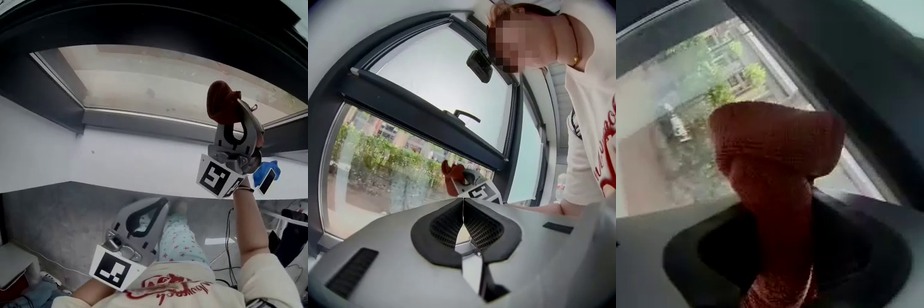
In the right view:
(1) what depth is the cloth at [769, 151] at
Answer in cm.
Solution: About 8.7 cm.
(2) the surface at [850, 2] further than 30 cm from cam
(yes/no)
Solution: No
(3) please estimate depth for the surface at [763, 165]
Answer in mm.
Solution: I'd say 88 mm.
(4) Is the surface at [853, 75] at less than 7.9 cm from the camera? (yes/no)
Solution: No
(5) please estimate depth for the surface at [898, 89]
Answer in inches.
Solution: Roughly 5.3 in.
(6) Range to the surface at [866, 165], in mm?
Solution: The camera is 193 mm from the surface at [866, 165].
